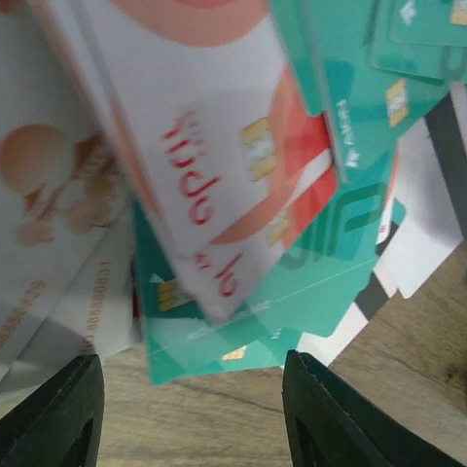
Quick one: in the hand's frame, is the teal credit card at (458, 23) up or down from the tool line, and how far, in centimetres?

8.1 cm up

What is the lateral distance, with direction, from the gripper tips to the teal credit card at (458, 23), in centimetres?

7.0 cm right

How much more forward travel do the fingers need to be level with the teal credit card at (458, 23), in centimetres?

4.2 cm

